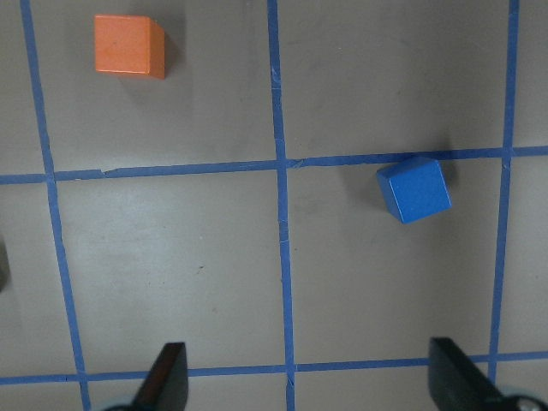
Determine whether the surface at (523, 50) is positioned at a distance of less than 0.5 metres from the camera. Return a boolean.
True

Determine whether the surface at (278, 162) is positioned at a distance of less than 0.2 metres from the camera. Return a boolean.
False

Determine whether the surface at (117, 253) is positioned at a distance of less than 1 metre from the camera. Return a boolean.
True

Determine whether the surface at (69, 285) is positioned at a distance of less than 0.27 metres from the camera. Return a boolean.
False

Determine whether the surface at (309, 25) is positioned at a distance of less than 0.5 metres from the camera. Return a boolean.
True

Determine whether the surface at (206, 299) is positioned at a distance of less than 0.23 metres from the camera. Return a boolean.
False

